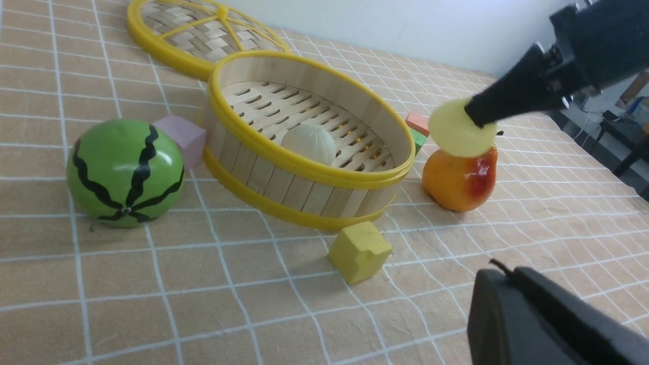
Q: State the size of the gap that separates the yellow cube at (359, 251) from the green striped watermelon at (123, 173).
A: around 12.8cm
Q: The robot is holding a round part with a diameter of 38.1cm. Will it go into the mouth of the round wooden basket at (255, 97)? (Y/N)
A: N
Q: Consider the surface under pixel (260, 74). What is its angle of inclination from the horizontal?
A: around 90°
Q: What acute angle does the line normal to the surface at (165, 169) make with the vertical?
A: around 52°
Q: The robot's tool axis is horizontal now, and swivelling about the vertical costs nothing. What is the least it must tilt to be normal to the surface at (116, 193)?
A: around 20°
